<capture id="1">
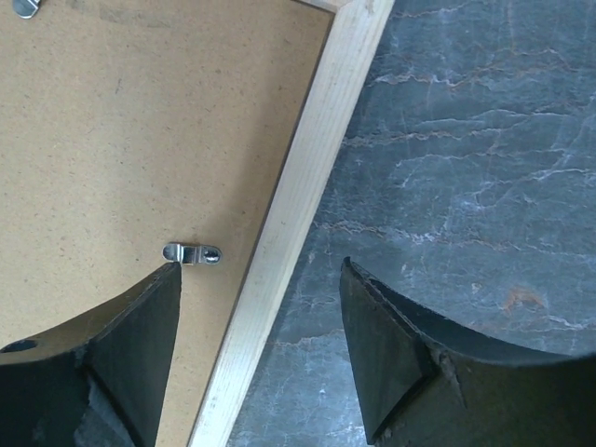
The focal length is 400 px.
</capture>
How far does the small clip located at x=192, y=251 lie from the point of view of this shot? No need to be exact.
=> 16 cm.
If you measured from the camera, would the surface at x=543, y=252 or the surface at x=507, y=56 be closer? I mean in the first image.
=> The surface at x=507, y=56.
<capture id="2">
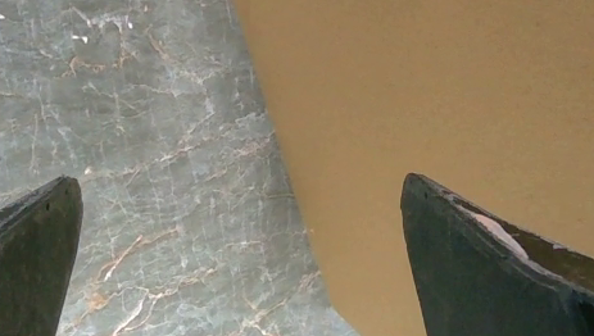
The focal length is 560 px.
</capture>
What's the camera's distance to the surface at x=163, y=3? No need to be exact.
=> 33 cm.
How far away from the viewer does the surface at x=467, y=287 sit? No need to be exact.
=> 11 cm.
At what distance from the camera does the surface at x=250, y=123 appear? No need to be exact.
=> 40 cm.
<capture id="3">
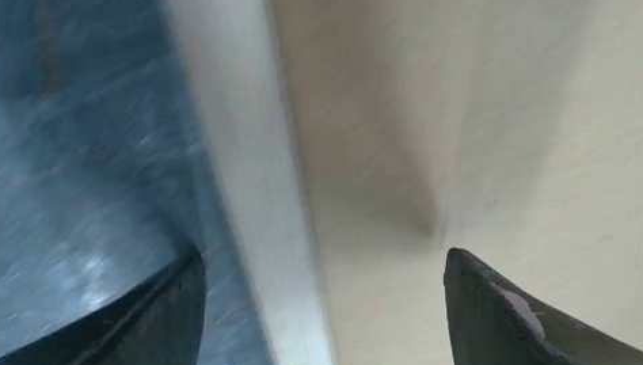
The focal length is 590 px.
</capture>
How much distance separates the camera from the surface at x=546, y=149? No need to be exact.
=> 15 cm.
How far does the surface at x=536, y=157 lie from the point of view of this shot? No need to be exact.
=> 16 cm.
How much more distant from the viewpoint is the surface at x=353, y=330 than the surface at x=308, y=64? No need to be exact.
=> 6 cm.
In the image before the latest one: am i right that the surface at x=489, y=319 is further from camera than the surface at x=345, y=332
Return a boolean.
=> False
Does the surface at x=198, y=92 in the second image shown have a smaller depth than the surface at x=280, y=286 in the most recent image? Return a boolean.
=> False
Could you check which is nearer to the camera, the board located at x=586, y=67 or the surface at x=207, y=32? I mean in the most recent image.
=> The surface at x=207, y=32.
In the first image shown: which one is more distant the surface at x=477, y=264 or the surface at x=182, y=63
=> The surface at x=477, y=264.
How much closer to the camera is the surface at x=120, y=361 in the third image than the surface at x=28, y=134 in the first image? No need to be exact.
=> 6 cm.
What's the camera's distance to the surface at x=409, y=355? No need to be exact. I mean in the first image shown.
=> 8 cm.
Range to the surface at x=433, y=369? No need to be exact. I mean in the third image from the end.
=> 7 cm.
